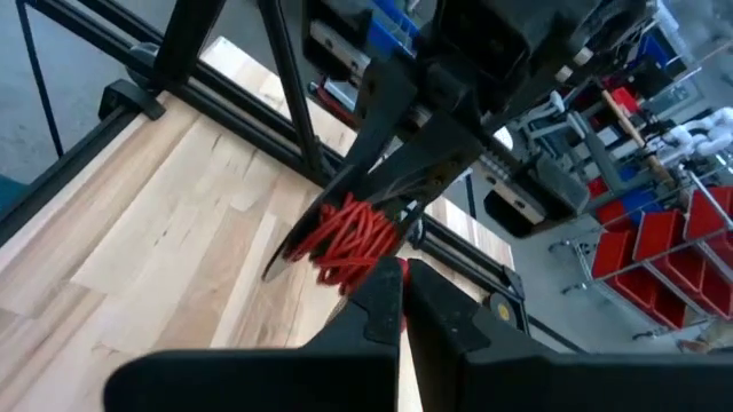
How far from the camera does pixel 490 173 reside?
202mm

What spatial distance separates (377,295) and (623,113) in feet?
13.83

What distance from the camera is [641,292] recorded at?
286.8cm

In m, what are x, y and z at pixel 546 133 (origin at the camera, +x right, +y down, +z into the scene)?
(1.596, -0.666, 3.298)

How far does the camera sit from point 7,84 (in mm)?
1074

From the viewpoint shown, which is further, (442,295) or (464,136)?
(464,136)

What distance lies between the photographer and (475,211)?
2659 mm

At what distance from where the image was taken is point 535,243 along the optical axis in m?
3.04

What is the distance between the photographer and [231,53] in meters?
0.60

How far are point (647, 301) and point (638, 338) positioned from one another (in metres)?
0.69

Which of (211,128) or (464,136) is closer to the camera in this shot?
(464,136)

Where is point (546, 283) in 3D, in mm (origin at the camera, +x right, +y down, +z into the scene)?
(1337, 566, 2764)

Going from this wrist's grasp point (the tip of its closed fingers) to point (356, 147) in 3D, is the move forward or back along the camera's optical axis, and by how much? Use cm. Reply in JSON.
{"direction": "forward", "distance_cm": 7.1}

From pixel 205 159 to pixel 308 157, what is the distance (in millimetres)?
140

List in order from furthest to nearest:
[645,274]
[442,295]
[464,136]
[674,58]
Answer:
[674,58], [645,274], [464,136], [442,295]

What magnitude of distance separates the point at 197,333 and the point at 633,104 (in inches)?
172.29

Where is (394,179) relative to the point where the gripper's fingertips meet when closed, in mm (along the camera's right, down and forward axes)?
(2, -32, 68)

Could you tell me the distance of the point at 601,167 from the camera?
10.736ft

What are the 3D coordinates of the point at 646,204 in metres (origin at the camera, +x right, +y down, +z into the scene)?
(2.175, -0.027, 2.871)

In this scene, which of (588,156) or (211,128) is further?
(588,156)

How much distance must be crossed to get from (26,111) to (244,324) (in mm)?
1169

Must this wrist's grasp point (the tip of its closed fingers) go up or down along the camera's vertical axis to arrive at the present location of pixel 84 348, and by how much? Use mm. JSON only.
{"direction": "down", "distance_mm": 95}

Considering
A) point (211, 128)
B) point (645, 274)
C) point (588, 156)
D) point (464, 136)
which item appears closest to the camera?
point (464, 136)

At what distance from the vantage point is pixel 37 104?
1095 mm

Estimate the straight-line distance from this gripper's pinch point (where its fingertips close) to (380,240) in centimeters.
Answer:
5.7

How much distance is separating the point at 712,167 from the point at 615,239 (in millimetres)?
859

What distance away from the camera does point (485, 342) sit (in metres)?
0.06
